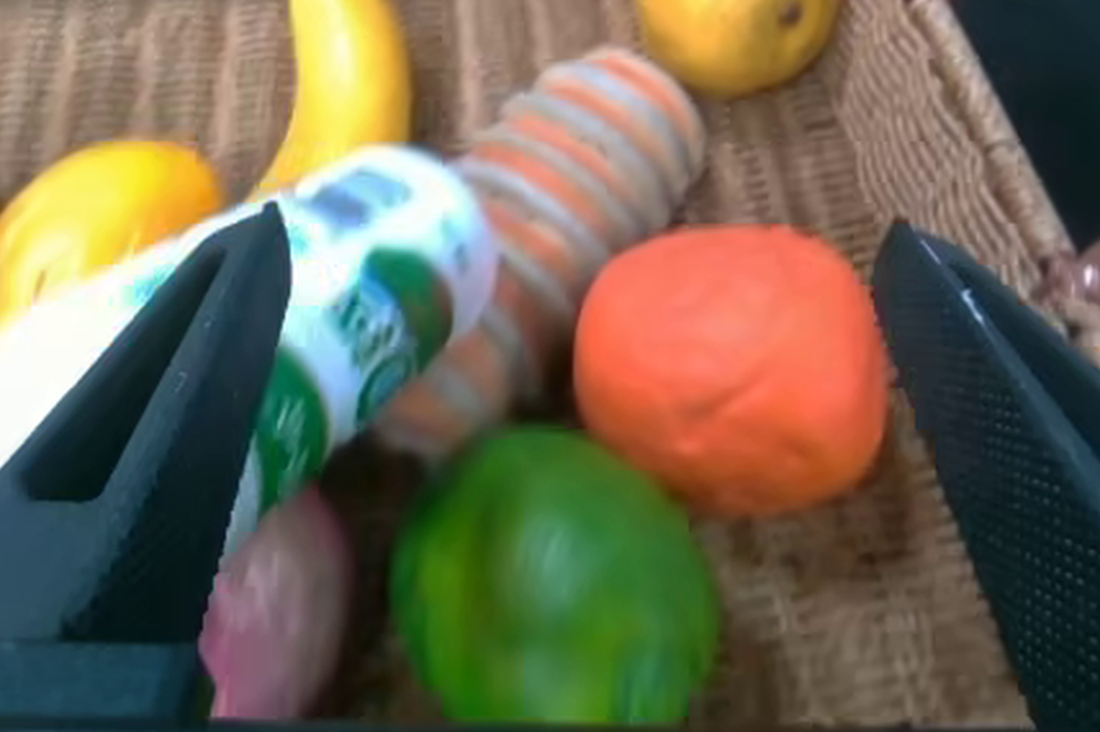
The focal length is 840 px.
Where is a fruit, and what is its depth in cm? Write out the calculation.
Pixel: (733, 366)
Endpoints: (731, 227), (731, 512)
Size in the image = 512 - 227 = 285 px
True size ~ 6.7 cm
Distance = focal length * true size / size in the image = 840 * 6.7 / 285 = 19.7 cm
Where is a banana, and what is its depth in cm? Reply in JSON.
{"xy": [350, 111], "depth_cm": 25.6}
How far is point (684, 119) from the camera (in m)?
0.264
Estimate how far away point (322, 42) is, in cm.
26.6
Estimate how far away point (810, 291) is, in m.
0.189
